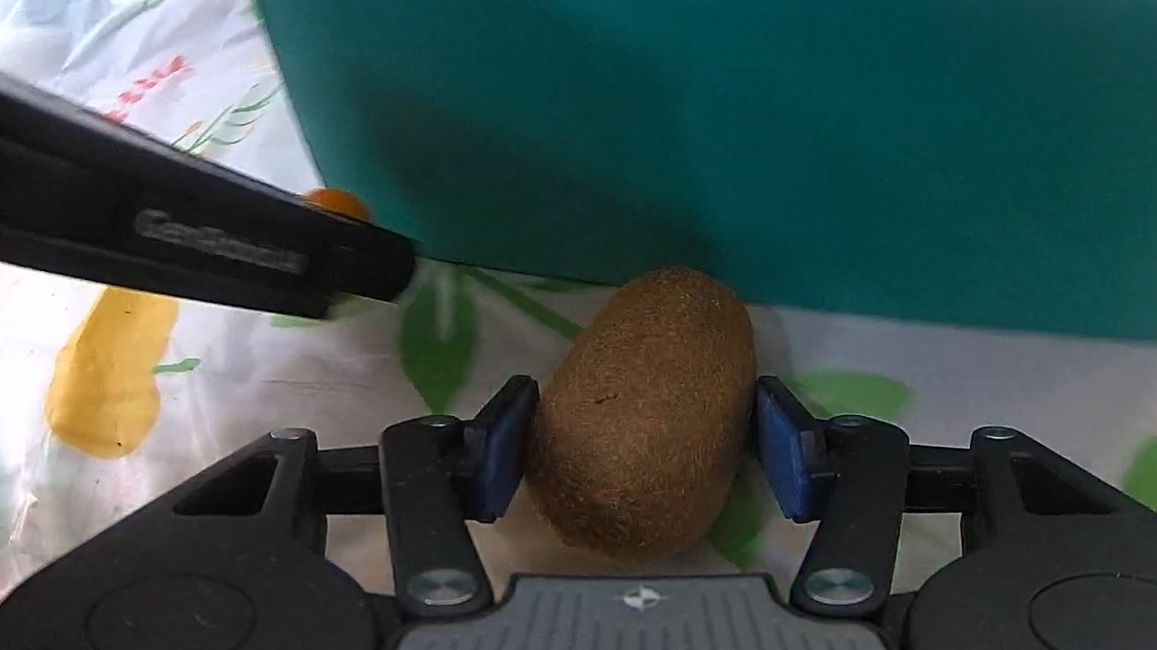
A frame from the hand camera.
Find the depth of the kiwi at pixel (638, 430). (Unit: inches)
4
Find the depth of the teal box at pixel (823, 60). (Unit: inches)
5
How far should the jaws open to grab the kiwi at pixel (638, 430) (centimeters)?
4
